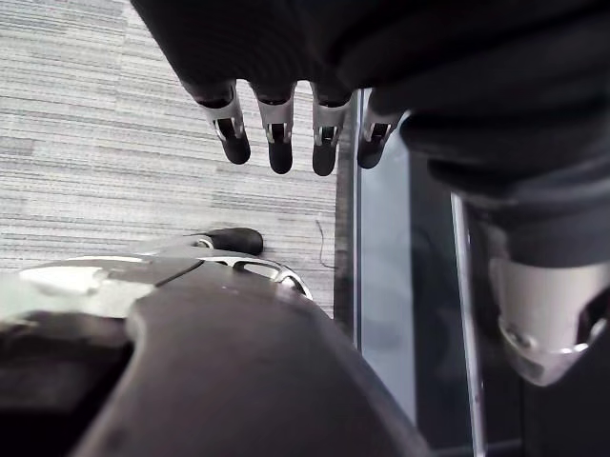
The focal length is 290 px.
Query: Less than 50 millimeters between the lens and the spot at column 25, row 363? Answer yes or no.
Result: no
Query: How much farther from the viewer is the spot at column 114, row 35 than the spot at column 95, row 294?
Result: roughly 431 millimeters
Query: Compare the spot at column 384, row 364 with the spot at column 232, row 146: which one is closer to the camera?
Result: the spot at column 232, row 146
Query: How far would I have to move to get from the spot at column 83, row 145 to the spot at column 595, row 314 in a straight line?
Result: roughly 674 millimeters
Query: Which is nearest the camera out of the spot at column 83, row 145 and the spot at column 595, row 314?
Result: the spot at column 595, row 314
